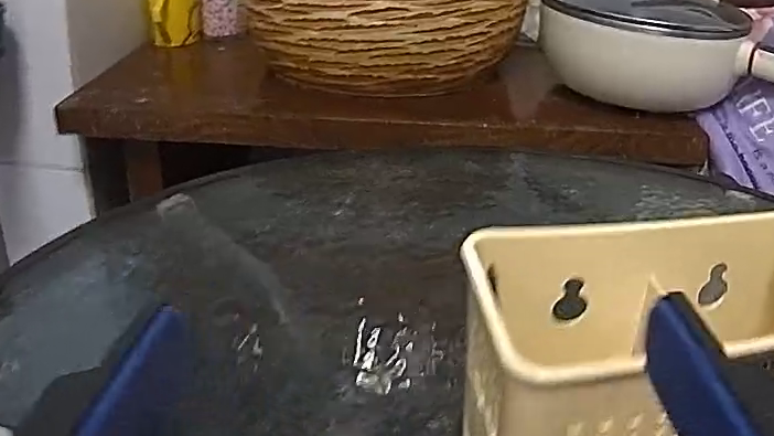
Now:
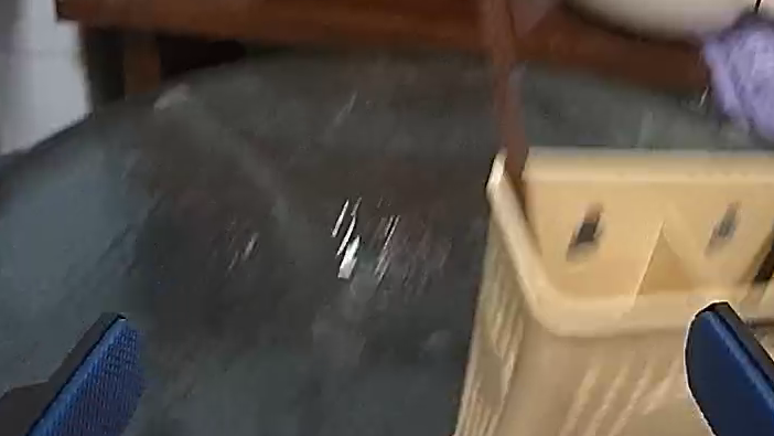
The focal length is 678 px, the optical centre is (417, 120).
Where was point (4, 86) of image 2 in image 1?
[10, 197]
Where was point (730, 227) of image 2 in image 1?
[721, 284]
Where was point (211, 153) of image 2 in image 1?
[211, 254]
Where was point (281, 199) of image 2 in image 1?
[282, 295]
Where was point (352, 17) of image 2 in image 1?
[348, 116]
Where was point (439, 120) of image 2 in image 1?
[437, 211]
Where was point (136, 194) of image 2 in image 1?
[137, 295]
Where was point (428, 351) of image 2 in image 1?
[432, 434]
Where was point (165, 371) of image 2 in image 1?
out of view
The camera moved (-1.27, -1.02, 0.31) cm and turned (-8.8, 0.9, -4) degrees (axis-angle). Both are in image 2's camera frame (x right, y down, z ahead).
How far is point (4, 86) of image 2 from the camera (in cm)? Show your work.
Match in image 1: (10, 197)
Lens distortion: too large to triangulate
Depth by eye ≈ 84.8 cm
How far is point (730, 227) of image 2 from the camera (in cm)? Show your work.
Match in image 1: (721, 284)
Lens distortion: too large to triangulate
Depth by eye ≈ 23.9 cm
